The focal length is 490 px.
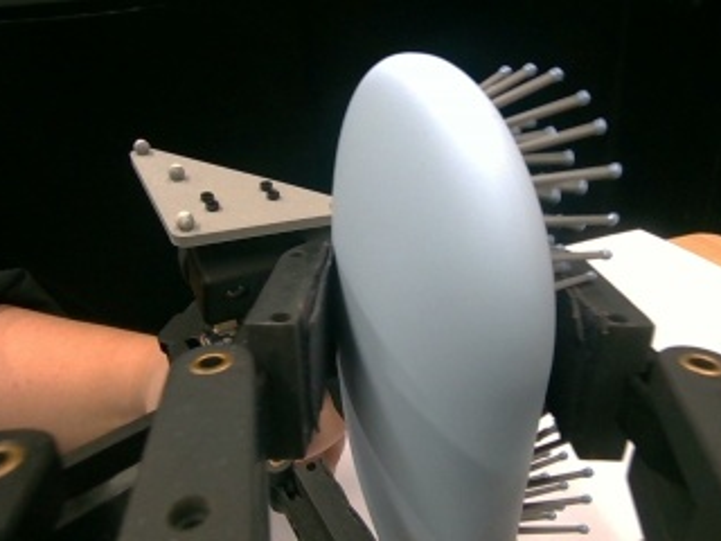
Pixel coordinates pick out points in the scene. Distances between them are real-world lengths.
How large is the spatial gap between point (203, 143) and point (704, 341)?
0.939m

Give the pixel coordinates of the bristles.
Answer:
[580, 131]

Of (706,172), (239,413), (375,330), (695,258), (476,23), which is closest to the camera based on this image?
(239,413)

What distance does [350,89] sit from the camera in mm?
1051

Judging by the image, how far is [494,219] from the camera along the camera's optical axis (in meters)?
0.069

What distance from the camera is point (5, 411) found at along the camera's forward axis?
0.242m

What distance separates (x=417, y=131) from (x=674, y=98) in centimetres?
141.2

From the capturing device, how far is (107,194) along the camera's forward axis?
3.300 ft

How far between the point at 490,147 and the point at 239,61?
40.41 inches

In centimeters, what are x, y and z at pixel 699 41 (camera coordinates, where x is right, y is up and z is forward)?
(81.0, 54.7, 111.6)

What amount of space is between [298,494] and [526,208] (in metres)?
0.149

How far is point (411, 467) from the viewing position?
83 millimetres

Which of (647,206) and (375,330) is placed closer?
(375,330)

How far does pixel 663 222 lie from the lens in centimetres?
131.3

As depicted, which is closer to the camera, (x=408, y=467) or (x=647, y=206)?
(x=408, y=467)

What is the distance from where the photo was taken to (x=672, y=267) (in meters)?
0.464

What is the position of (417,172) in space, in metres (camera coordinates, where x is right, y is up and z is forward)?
(0.009, 0.015, 0.077)

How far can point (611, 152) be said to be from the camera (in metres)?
1.255
